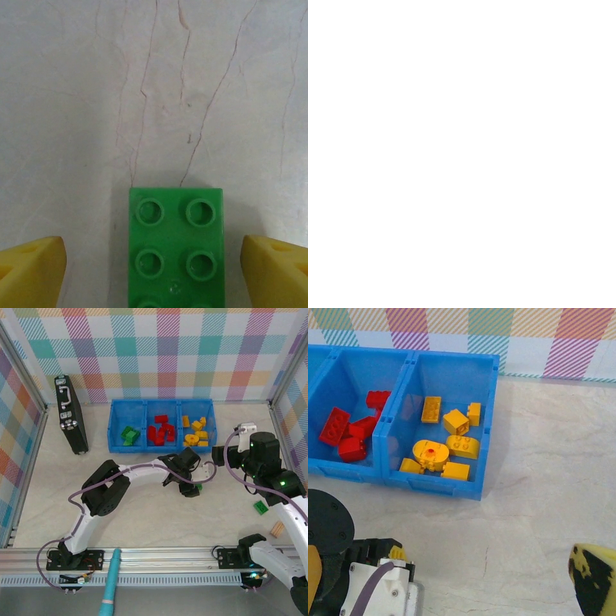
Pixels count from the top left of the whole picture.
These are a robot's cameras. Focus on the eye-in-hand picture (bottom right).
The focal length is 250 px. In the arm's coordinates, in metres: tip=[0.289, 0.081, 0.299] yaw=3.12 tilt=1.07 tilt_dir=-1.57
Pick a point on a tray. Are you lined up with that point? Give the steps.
Tray: at (449, 484)
Where the gripper would land, going straight down: (452, 614)
Gap right in the image ≈ 0.002 m
Gap up in the image ≈ 0.162 m
Image right, in the arm's axes = (cos(yaw), sin(yaw)) = (cos(3.12), sin(3.12)) = (-1.000, 0.022)
Image up, in the arm's axes = (-sin(yaw), cos(yaw)) = (-0.022, -1.000)
Move = gap right * image right + gap up * image up = 0.002 * (-1.000, 0.022) + 0.162 * (-0.022, -1.000) = (-0.006, -0.162) m
New position = tip + move = (0.289, 0.081) + (-0.006, -0.162) = (0.283, -0.081) m
Length of the move = sqrt((-0.006)^2 + (-0.162)^2) = 0.162 m
Lined up (within 0.02 m)? 0.162 >= 0.02, so no
